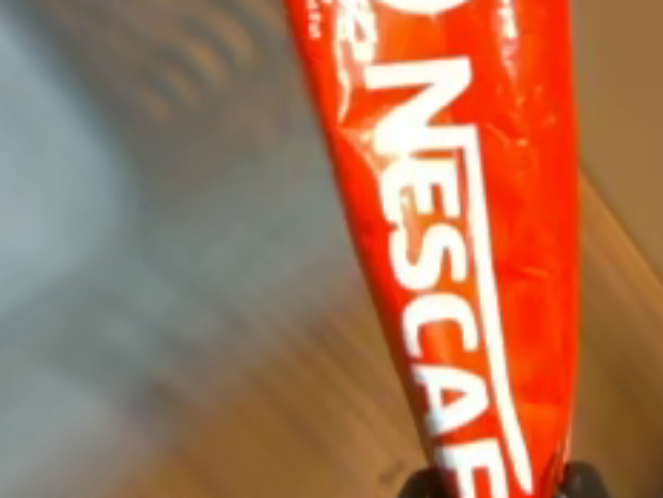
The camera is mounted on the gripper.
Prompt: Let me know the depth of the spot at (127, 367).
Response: Roughly 0.47 m.

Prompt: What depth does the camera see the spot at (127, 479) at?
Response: Maybe 0.45 m.

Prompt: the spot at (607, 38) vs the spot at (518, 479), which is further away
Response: The spot at (607, 38) is the farther one.

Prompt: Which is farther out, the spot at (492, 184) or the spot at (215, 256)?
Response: The spot at (215, 256), I'd say.

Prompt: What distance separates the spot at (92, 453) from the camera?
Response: 0.45 m.

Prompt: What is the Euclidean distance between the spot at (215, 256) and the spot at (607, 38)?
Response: Approximately 0.28 m.

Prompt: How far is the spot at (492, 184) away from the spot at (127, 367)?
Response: Straight line: 0.42 m.

